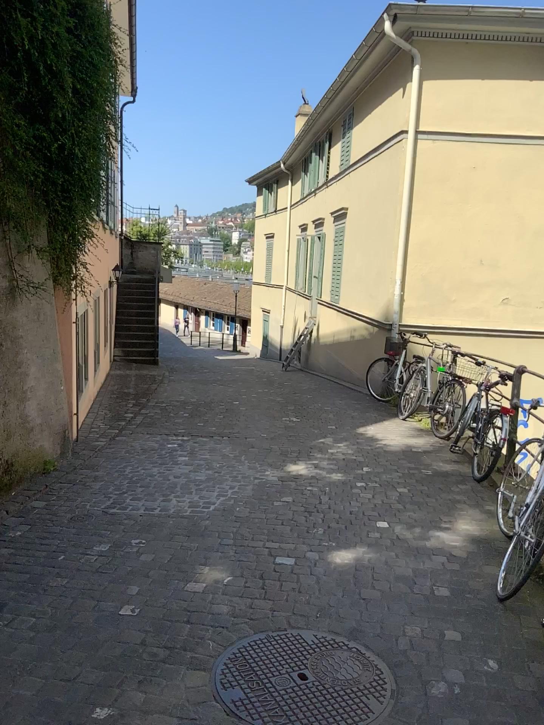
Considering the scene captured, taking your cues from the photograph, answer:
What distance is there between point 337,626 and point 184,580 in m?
0.85

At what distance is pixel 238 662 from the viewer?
8.00ft

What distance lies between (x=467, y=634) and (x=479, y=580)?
1.93 feet

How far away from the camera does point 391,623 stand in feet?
9.13

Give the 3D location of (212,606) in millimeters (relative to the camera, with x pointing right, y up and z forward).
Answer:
(-289, -1173, 2879)

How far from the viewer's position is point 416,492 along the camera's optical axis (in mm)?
4754

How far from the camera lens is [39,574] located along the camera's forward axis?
3.16 m

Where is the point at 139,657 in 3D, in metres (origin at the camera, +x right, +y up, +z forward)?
(-0.54, -1.20, 2.45)

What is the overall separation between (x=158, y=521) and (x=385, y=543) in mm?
1471

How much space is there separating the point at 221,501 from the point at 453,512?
5.48 feet

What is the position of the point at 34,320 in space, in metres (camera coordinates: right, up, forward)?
(-1.93, 0.33, 4.86)

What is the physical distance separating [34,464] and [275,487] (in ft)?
6.27

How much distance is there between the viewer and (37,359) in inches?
193

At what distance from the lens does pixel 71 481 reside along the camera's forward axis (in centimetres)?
475

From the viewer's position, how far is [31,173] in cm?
454

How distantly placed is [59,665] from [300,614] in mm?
1072

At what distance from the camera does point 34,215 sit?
452 cm

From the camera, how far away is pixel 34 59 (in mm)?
4344
